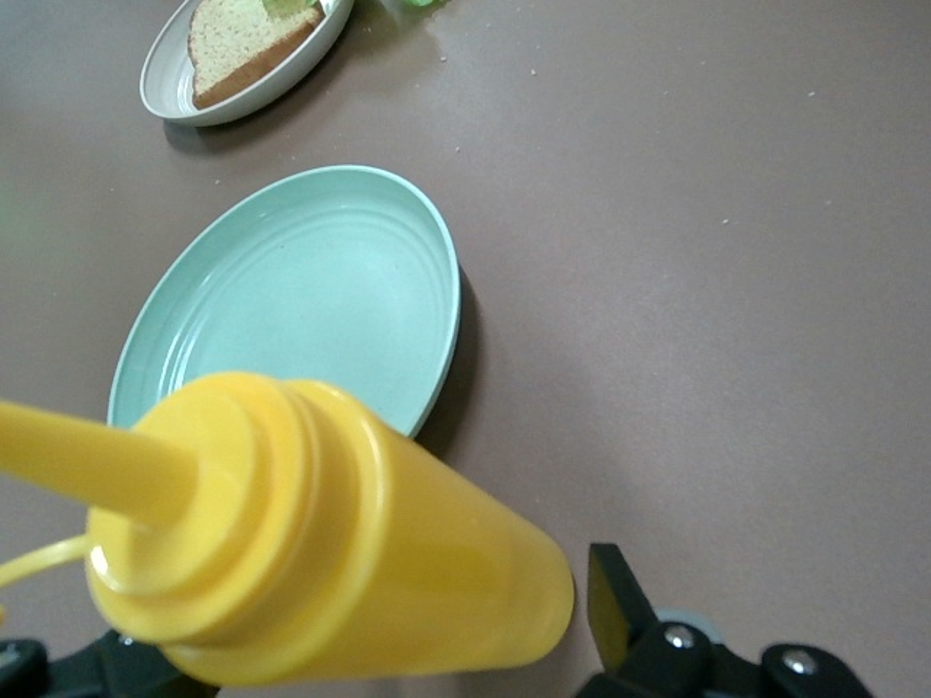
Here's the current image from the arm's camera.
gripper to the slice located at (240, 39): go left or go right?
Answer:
To line up with the slice located at (240, 39), the gripper must shift left.
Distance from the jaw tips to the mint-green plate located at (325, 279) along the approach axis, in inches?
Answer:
In the gripper's forward direction, the gap from the tips to the mint-green plate located at (325, 279) measures 5.7 in.
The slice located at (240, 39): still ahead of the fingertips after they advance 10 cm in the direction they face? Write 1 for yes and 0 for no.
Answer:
1
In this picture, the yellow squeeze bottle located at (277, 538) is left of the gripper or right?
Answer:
In the photo, the yellow squeeze bottle located at (277, 538) is found to the left of the gripper.
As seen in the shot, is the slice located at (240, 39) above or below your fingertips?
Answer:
In the shot, the slice located at (240, 39) is above the fingertips.
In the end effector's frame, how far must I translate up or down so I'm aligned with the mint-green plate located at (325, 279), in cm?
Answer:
The up/down offset of the mint-green plate located at (325, 279) from the tool axis, in the gripper's own frame, is 8.1 cm up.
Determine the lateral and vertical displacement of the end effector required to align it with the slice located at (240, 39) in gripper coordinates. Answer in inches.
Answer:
In the gripper's own frame, pointing the fingers straight at the slice located at (240, 39) calls for a shift of 6.2 in left and 10.3 in up.
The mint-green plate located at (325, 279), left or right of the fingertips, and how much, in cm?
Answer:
In the left-right direction, the mint-green plate located at (325, 279) is displaced from the claw by 6.4 cm left.
